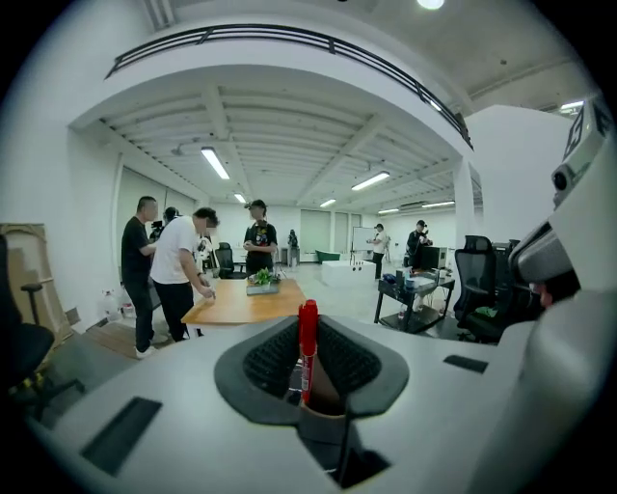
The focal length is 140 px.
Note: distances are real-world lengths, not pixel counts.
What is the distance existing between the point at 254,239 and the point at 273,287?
2.406ft

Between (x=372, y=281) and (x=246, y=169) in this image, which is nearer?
(x=246, y=169)

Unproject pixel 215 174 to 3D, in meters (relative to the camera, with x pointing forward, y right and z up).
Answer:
(3.352, -2.536, 1.952)

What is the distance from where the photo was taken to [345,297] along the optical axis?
3.299 metres

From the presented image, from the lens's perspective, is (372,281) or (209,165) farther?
(372,281)

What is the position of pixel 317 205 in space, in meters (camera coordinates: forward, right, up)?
(5.588, 0.363, 1.554)

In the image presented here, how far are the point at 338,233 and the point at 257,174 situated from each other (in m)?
3.550

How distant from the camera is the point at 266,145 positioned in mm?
2308

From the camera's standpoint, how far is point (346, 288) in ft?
12.643

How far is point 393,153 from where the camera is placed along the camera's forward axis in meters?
2.340

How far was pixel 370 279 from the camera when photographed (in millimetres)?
4356

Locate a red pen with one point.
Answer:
(307, 339)

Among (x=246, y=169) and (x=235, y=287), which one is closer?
(x=235, y=287)

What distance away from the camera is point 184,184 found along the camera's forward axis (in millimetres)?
3464

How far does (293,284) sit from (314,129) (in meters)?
2.319

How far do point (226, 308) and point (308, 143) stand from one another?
107.97 inches

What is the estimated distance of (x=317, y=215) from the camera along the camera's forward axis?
5.638 m

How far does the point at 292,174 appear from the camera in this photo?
3687 millimetres
